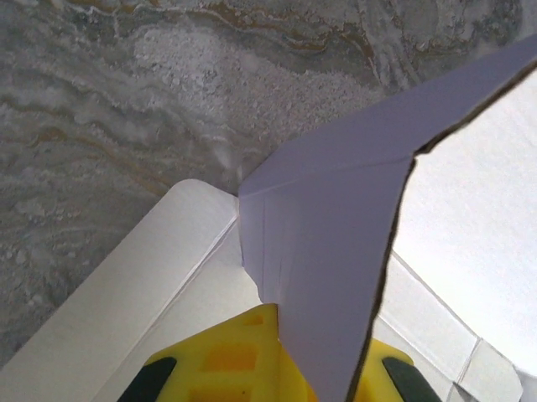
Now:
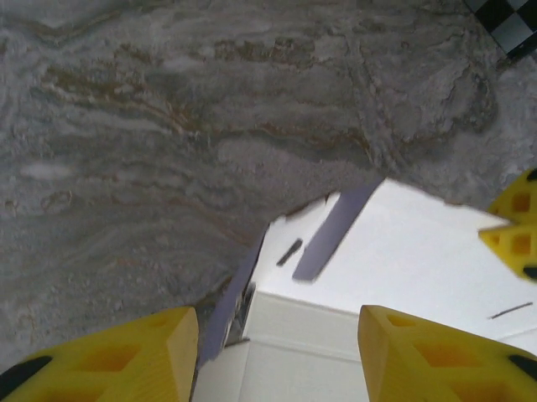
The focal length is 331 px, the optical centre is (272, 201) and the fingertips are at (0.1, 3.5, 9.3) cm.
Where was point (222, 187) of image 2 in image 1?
[146, 109]
